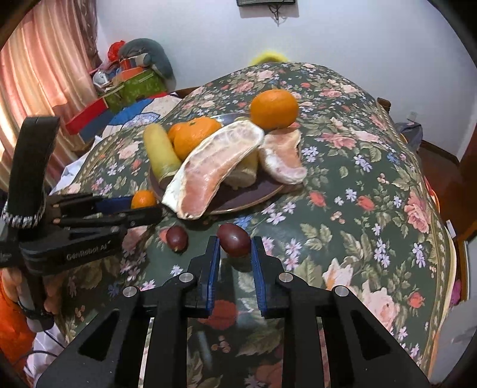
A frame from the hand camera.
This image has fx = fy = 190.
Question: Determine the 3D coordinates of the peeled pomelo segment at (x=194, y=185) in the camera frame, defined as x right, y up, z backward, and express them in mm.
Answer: (-35, 12, -165)

